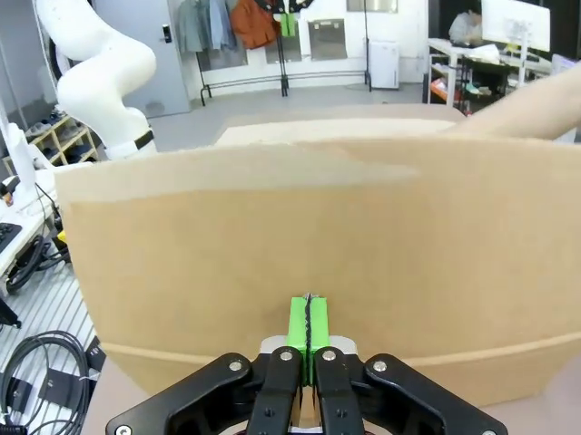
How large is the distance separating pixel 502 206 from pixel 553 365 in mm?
158

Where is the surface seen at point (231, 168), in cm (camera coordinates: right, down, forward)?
(-2.4, -2.2, 12.5)

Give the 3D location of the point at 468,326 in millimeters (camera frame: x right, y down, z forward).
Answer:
(90, 51, 145)

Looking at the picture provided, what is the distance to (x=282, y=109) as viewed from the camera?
10.947ft

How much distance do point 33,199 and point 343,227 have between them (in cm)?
105.1

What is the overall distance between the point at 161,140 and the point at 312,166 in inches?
132.57

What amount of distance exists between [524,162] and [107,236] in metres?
0.19

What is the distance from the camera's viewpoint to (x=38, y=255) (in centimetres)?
59.1

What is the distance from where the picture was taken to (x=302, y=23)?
3364 millimetres

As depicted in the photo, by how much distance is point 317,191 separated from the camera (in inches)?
4.93

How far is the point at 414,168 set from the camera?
11.9cm

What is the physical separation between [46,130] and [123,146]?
2.51 metres

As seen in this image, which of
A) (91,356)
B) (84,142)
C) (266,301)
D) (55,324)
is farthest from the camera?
(84,142)

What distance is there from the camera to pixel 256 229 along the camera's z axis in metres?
0.13

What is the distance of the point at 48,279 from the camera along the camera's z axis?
0.61 meters

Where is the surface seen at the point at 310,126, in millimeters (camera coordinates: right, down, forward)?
(24, -132, 425)

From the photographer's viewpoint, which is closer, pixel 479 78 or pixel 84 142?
pixel 479 78

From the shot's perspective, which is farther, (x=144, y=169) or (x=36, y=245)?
(x=36, y=245)

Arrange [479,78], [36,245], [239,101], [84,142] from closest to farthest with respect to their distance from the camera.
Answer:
[36,245] < [479,78] < [84,142] < [239,101]

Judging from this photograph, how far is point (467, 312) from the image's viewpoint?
0.14m

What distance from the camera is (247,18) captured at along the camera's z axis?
10.522ft

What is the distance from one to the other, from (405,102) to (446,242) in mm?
3597
